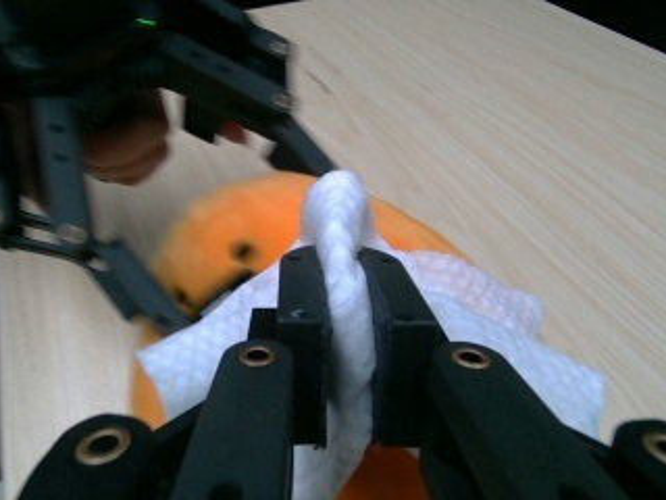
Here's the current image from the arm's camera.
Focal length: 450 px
Input: please estimate depth for the surface at 633,126
Output: 37.7 cm
Input: Estimate depth: the bunched white wipe at 340,223.
Output: 9.8 cm
Input: what's the real distance the surface at 232,361 to the bunched white wipe at 340,223
Output: 4.3 cm
Input: How far away from the viewer does the surface at 38,273 sit?
Output: 23.4 cm
Input: Find the depth of the surface at 119,288.
Output: 12.6 cm
Input: How far back from the lens is the surface at 232,361?
Output: 6.5 cm
Input: Which one is deeper in the image, the surface at 581,246 or the surface at 365,323?
Output: The surface at 581,246
Input: what depth is the surface at 421,413 at
Output: 7.4 cm
